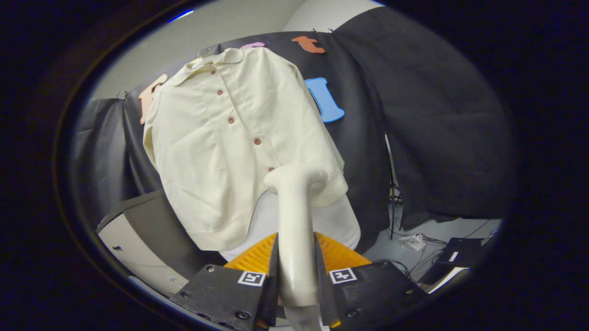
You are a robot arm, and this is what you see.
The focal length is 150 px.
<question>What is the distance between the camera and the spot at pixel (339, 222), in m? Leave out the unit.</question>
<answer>0.325</answer>
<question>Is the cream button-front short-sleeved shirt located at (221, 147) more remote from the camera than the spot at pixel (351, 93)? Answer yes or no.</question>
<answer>no</answer>
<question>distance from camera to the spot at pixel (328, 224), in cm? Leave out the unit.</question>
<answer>31.9</answer>
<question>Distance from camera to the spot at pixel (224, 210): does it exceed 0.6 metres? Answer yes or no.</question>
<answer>no</answer>
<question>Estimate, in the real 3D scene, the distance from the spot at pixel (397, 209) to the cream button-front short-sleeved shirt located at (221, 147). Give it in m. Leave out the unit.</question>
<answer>1.423</answer>
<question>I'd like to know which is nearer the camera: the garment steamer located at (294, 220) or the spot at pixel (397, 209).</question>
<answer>garment steamer located at (294, 220)</answer>
